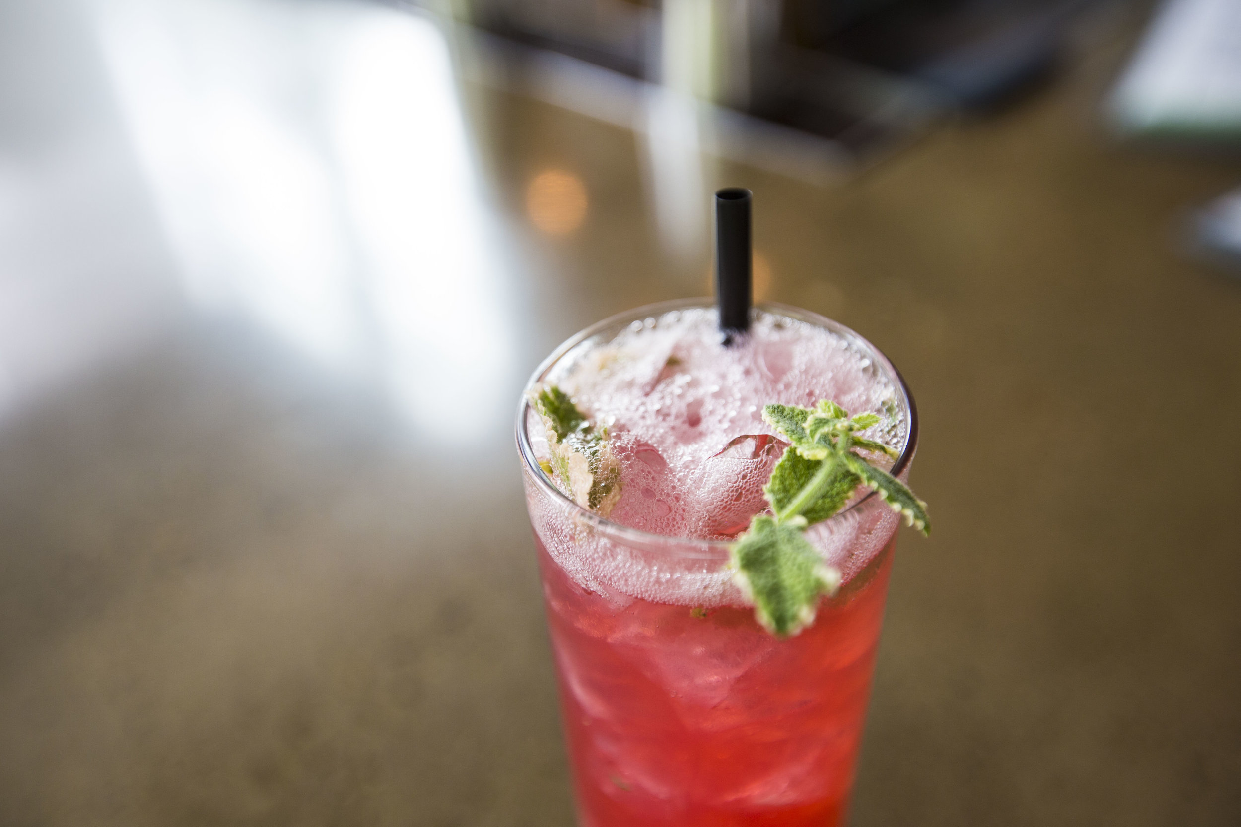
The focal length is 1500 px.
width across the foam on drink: 0.078 m.
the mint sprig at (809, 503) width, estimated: 0.031 m.
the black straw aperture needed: 0.007 m.
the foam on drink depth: 0.321 m.
